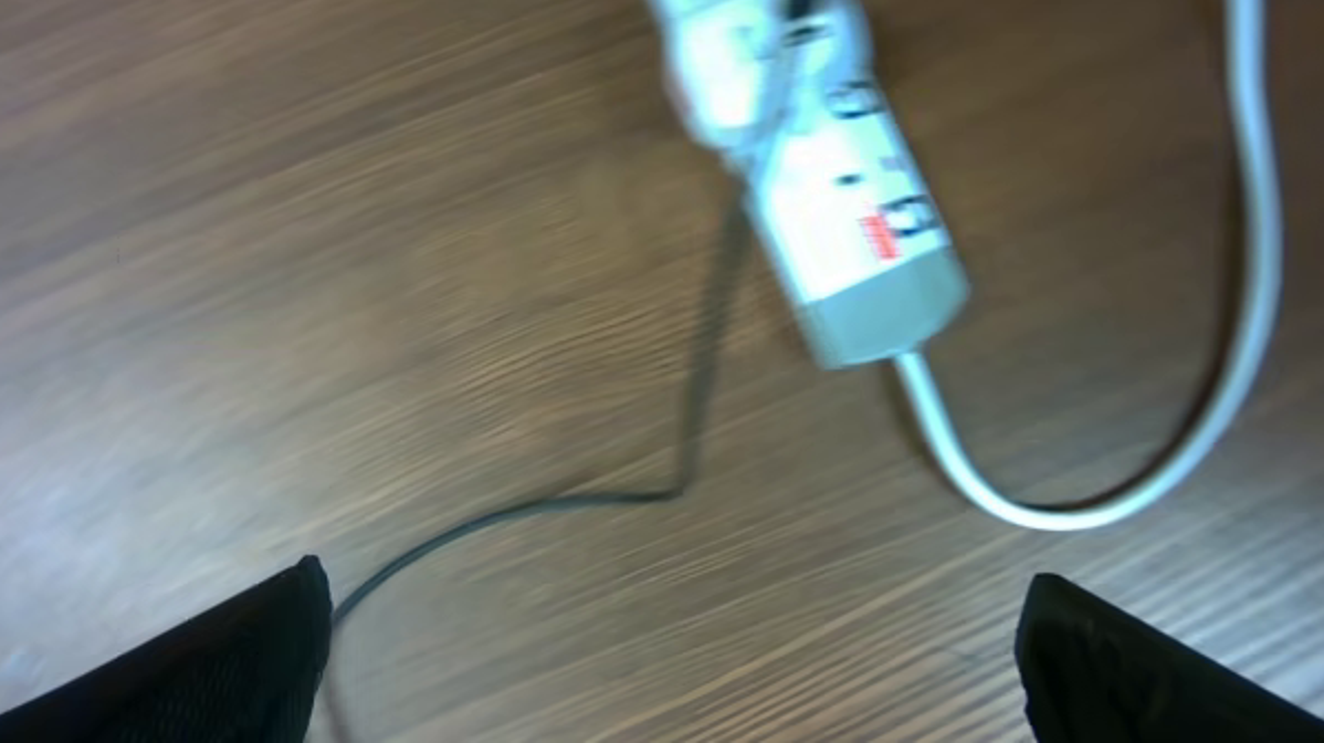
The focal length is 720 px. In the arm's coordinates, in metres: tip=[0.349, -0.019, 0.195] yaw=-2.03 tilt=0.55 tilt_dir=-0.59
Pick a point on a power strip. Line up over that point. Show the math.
Power strip: pixel (827, 191)
Spot straight below the gripper: (637, 484)
Gap right in the picture ≈ 0.074 m
Gap up in the picture ≈ 0.118 m
Picture right, in the arm's axes = (cos(yaw), sin(yaw)) = (cos(-2.03), sin(-2.03)) = (-0.443, -0.896)
Picture up, in the arm's axes = (-sin(yaw), cos(yaw)) = (0.896, -0.443)
Move = gap right × picture right + gap up × picture up = 0.074 × (-0.443, -0.896) + 0.118 × (0.896, -0.443) = (0.073, -0.119) m
Goal = tip + move = (0.349, -0.019) + (0.073, -0.119) = (0.422, -0.138) m
Distance to move = √(0.073² + (-0.119)²) = 0.140 m
Lined up before moving (within 0.02 m)? 0.140 ≥ 0.02, so no
